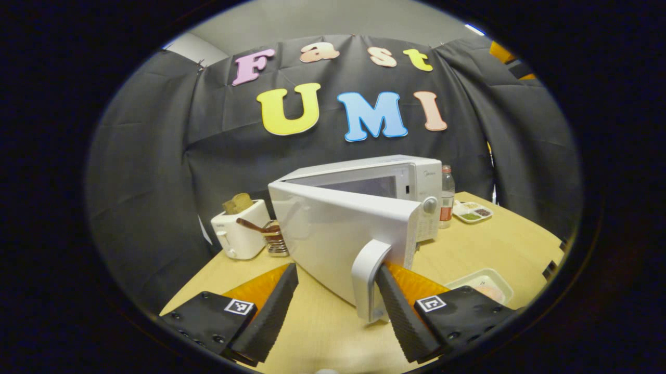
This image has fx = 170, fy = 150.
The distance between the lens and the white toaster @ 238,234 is 44 centimetres.
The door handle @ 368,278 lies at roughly 12 centimetres from the camera.
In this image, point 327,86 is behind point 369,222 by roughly 61 centimetres.
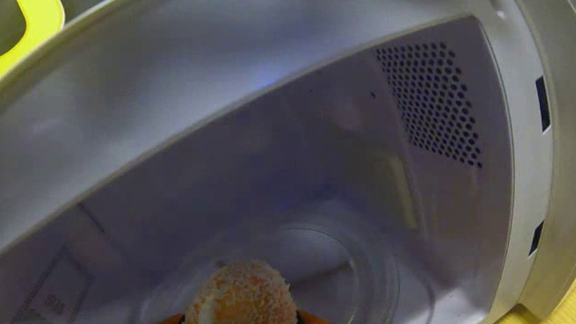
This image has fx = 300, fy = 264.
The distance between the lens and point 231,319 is 10 centimetres.
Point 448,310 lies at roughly 13 centimetres from the camera.
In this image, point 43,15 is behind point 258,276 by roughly 19 centimetres.
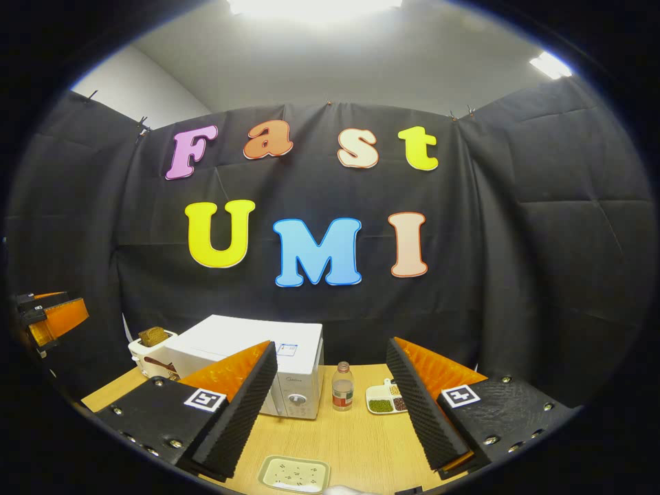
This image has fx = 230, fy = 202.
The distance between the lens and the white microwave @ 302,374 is 40 centimetres.
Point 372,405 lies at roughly 49 centimetres from the camera.
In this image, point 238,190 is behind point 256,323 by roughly 22 centimetres.
